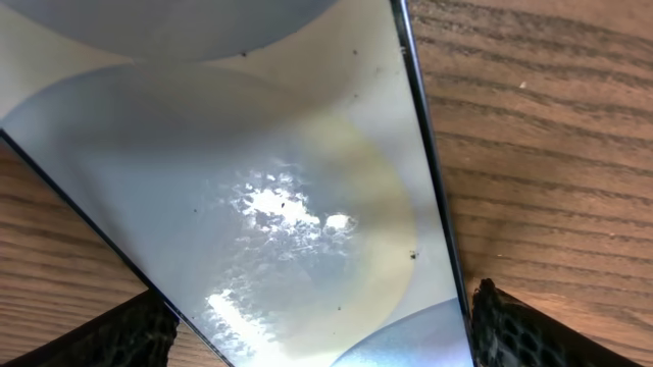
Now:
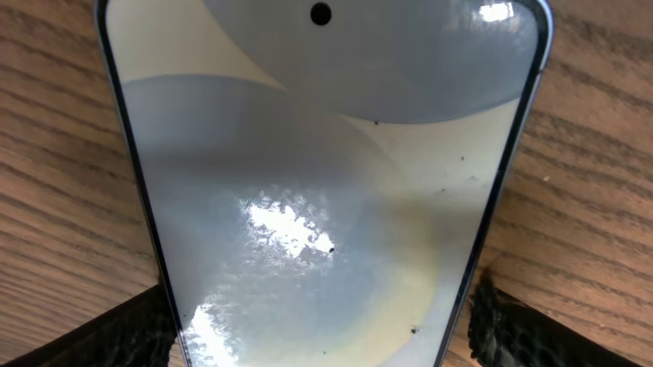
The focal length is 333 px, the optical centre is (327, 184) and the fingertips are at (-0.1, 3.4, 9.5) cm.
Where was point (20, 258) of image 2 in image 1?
[7, 277]
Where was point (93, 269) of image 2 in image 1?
[82, 274]
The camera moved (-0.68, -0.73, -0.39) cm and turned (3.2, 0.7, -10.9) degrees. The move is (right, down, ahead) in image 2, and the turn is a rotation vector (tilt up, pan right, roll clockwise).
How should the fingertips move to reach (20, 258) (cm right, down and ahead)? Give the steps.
In image 1: (7, 277)
Lens distortion: small
Corrected for the turn = (7, 277) rotated by (-3.2, -0.7, 10.9) degrees = (-19, 234)
Shift in x = -19 - 20 = -39 px
Pixels from centre = -19 - 327 = -346 px
Depth = (focal length * move right - pixels from centre * move ahead) / shift = (333 * (-0.68) - (-346) * (-0.39)) / (-39) = (-226.44 - 134.94) / (-39) = -361.38 / (-39) = 9.3 cm
Right of the camera = (x - centre x) * depth / focal length = (20 - 327) * 9.3 / 333 = -8.6 cm
Down from the camera = (y - centre y) * depth / focal length = (258 - 184) * 9.3 / 333 = 2.1 cm
Offset = (right, down, depth) - fingertips = (-8.6, 2.1, 9.3) - (-0.1, 3.4, 9.5) = (-8.5, -1.3, -0.2) cm
Would the fingertips close on that exact spot? no
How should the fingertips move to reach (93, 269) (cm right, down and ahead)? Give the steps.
In image 1: (82, 274)
Lens distortion: small
Corrected for the turn = (82, 274) rotated by (-3.2, -0.7, 10.9) degrees = (58, 245)
Shift in x = 58 - 93 = -35 px
Pixels from centre = 58 - 327 = -269 px
Depth = (focal length * move right - pixels from centre * move ahead) / shift = (333 * (-0.68) - (-269) * (-0.39)) / (-35) = (-226.44 - 104.91) / (-35) = -331.35 / (-35) = 9.5 cm
Right of the camera = (x - centre x) * depth / focal length = (93 - 327) * 9.5 / 333 = -6.7 cm
Down from the camera = (y - centre y) * depth / focal length = (269 - 184) * 9.5 / 333 = 2.4 cm
Offset = (right, down, depth) - fingertips = (-6.7, 2.4, 9.5) - (-0.1, 3.4, 9.5) = (-6.6, -1.0, 0.0) cm
Would the fingertips close on that exact spot? no
